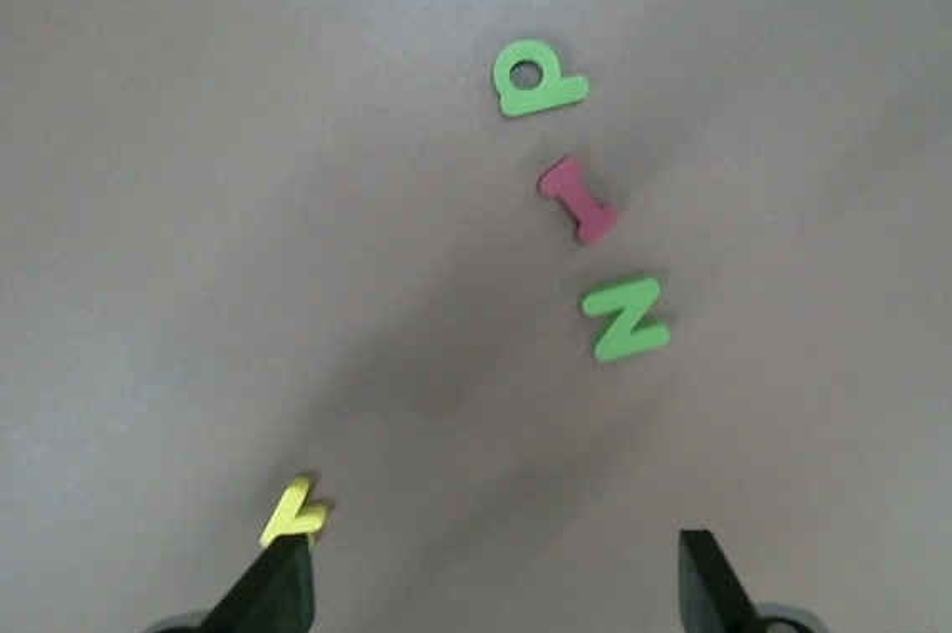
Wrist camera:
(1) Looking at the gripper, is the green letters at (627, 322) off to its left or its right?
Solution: It's right for the green letters at (627, 322).
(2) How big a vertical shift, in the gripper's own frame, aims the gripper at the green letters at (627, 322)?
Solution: About 4.2 centimeters up.
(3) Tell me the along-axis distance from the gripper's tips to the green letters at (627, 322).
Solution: 10.3 centimeters or so.
